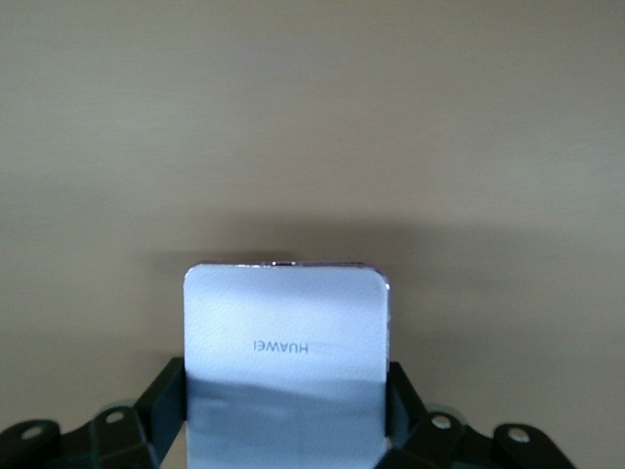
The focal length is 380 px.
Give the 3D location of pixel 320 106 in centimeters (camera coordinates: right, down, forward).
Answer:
(0.3, -6.0, 17.3)

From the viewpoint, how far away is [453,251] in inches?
7.33

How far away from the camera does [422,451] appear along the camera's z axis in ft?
0.308

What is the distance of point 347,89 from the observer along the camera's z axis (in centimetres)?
17.3

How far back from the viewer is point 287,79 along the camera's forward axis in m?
0.170

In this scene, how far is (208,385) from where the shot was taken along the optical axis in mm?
136

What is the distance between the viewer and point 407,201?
0.595 ft

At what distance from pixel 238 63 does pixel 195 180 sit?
5.6 cm

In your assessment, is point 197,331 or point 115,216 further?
point 115,216

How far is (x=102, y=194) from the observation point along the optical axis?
16.9 cm

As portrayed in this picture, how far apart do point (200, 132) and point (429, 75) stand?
109 millimetres

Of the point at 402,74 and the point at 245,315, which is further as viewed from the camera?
the point at 402,74

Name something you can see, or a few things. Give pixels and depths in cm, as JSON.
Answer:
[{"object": "phone", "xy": [285, 362], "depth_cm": 13.4}]

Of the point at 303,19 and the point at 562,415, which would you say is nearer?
the point at 303,19

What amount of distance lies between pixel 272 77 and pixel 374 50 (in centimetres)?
4.8

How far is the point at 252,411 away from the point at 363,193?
4.11 inches

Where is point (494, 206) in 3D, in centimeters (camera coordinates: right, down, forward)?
(8.8, -1.4, 18.5)

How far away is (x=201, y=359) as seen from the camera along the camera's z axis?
0.136 m
